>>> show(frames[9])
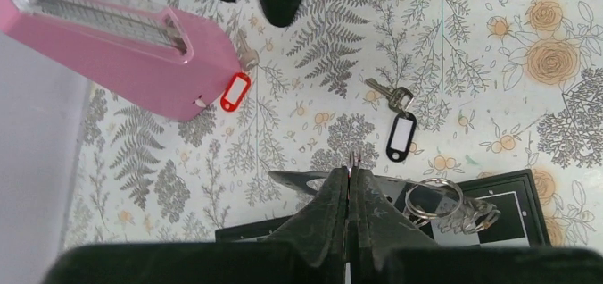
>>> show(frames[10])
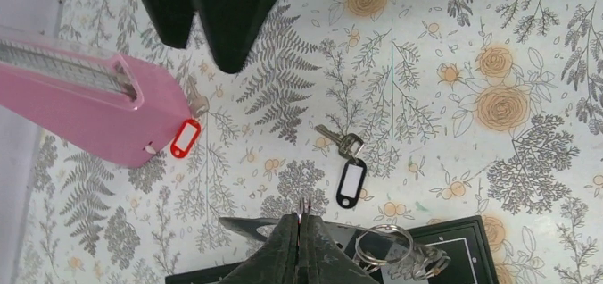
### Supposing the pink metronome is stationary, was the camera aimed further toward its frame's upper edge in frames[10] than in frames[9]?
yes

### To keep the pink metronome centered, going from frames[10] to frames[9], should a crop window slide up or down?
up

